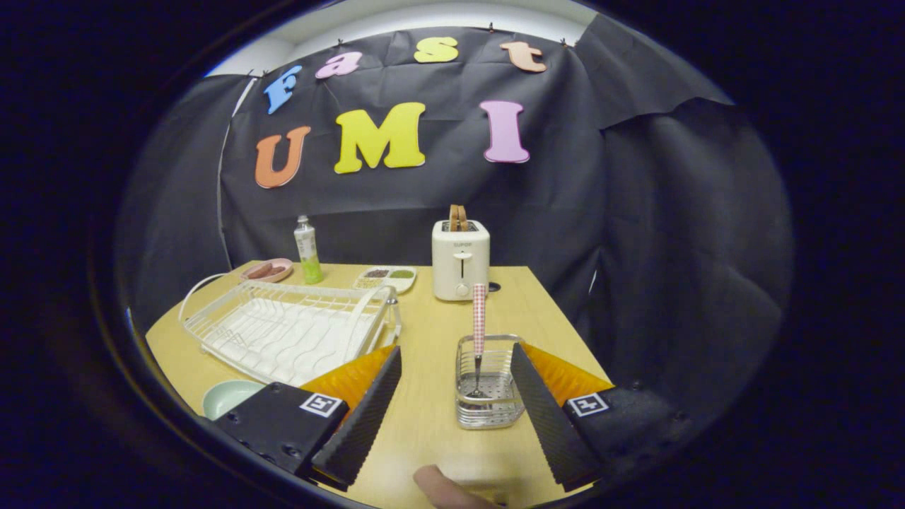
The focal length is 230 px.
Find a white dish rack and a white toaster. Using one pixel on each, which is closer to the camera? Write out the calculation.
White dish rack: pixel (284, 331), depth ≈ 31.2 cm
White toaster: pixel (460, 248), depth ≈ 45.2 cm
Depths: 31.2 < 45.2
Closer: white dish rack
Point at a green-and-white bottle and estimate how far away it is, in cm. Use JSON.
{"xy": [302, 232], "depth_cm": 51.4}
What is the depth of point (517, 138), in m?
0.691
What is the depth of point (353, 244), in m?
0.783
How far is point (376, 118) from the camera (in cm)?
64.3
